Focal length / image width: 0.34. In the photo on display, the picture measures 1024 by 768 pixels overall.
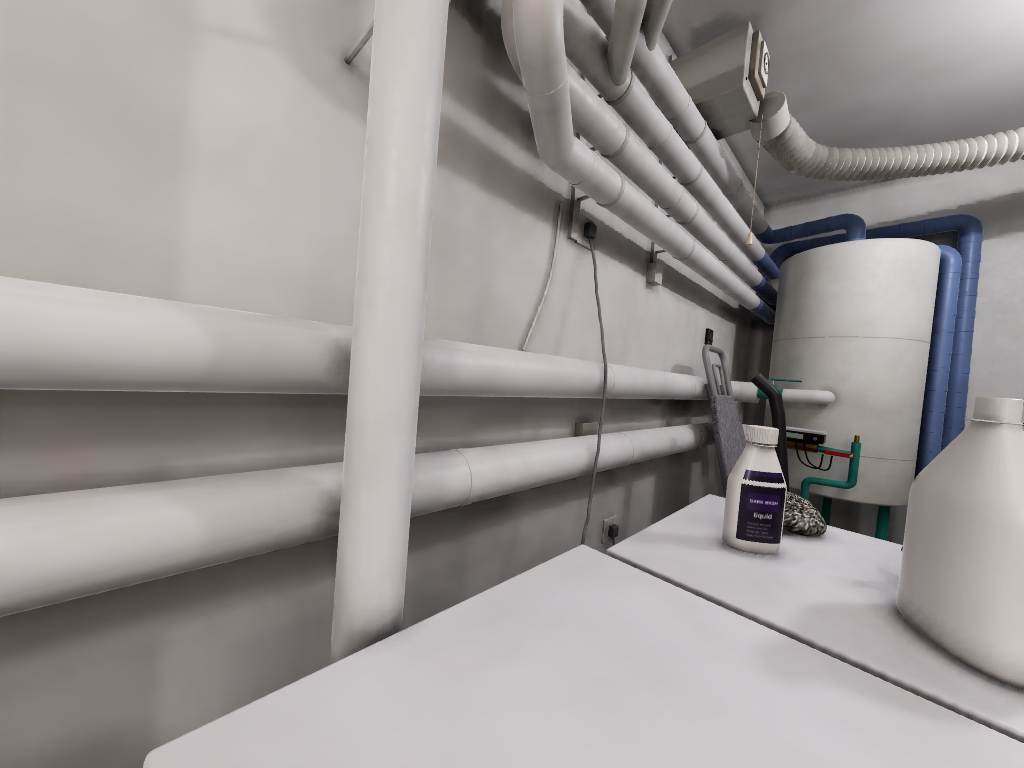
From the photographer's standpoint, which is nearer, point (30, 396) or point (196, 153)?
point (30, 396)

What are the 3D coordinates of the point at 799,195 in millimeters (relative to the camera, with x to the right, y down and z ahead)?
(1767, -1159, 2299)

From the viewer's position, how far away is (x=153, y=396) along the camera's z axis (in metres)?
0.466

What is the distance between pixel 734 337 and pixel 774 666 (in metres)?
2.155

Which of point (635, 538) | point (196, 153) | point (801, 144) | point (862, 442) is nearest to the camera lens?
point (196, 153)

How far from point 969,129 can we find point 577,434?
2.276 metres

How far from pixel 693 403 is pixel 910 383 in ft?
2.830

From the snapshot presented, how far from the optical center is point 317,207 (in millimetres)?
580

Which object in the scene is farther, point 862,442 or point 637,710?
point 862,442

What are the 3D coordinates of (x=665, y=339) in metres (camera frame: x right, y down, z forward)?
(0.630, -0.183, 1.535)

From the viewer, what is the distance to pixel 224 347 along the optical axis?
1.329 ft

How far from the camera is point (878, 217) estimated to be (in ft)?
6.869

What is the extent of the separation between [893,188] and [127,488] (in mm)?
3229

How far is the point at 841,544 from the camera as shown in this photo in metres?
0.815

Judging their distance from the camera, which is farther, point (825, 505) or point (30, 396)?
point (825, 505)

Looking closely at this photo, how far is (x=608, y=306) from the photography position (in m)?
1.203

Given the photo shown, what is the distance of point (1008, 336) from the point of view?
176.9 cm

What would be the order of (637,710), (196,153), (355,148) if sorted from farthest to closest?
(355,148) → (196,153) → (637,710)

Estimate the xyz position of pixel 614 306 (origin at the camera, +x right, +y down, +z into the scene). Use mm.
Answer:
(337, -255, 1229)

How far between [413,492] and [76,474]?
0.383 meters

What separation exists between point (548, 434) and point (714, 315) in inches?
55.28

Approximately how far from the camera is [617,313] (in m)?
1.246

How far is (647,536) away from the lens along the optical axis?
30.39 inches
